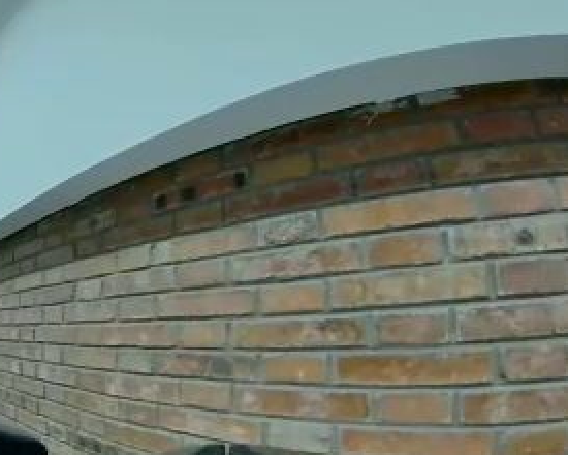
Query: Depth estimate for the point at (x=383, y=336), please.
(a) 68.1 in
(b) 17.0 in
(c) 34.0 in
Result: b
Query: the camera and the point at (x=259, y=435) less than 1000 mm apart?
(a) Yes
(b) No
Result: a
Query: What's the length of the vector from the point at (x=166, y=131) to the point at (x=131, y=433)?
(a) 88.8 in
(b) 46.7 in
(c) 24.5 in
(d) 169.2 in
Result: c
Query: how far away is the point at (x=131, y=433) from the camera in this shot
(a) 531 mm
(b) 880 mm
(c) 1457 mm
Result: a
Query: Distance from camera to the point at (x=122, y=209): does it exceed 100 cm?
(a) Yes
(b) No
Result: b
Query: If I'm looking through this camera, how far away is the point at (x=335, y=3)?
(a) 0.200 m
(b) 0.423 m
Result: b
